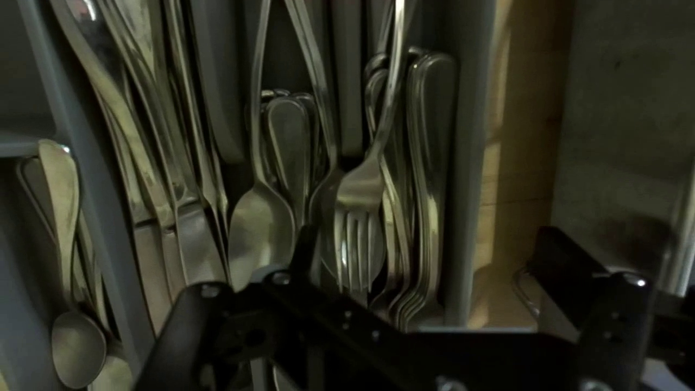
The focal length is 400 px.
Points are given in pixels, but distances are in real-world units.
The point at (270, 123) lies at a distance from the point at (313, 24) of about 5.2 centimeters.
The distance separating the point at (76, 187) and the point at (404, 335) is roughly 16.1 centimeters.
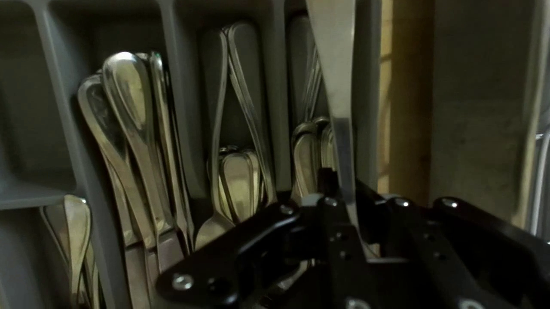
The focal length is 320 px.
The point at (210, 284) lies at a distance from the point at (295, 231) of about 4.2 centimeters.
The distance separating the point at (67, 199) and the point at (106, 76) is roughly 7.7 centimeters.
